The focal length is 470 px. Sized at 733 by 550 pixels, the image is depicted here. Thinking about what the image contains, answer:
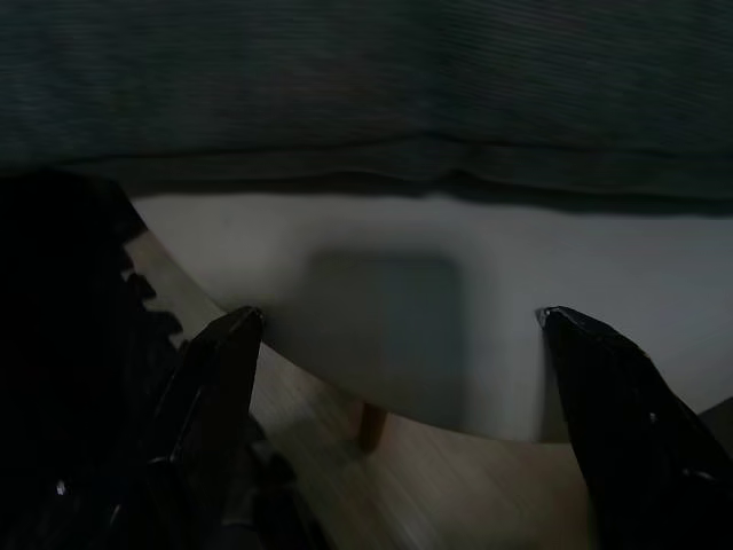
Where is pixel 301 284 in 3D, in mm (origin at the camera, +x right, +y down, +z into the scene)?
(-17, 3, 119)

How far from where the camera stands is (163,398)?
2.90 inches

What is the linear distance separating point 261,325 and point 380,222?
0.131 ft

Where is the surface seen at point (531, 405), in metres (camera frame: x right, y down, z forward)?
(0.038, 0.031, 0.110)

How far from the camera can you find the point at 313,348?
0.116 meters

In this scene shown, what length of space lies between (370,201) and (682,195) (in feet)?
0.252

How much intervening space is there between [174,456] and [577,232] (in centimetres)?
10.2

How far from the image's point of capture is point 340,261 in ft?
0.393

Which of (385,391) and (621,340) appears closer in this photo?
(621,340)

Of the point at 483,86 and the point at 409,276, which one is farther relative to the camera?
the point at 409,276

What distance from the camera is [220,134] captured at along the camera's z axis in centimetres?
10.1

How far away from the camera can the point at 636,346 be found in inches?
3.24

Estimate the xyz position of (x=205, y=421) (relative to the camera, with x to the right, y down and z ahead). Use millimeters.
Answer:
(-27, 24, 75)

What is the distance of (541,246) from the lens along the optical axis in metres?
0.118

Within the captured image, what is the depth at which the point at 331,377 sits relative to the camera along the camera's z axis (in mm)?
115

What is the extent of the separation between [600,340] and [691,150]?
47mm

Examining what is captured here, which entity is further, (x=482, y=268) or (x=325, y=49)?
(x=482, y=268)

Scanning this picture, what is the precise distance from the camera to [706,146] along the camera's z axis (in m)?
0.096

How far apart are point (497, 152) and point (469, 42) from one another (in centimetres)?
3.2

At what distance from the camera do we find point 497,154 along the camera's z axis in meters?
0.108

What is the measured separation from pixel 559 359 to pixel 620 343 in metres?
0.022
